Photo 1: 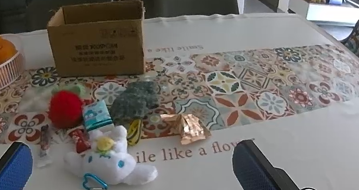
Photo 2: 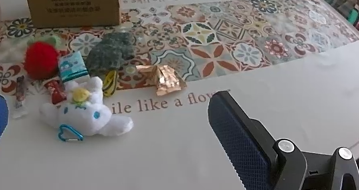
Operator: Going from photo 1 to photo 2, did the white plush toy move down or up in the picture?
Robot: up
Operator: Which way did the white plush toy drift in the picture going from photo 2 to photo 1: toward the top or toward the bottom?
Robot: toward the bottom
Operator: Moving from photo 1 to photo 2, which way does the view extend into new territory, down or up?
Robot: down
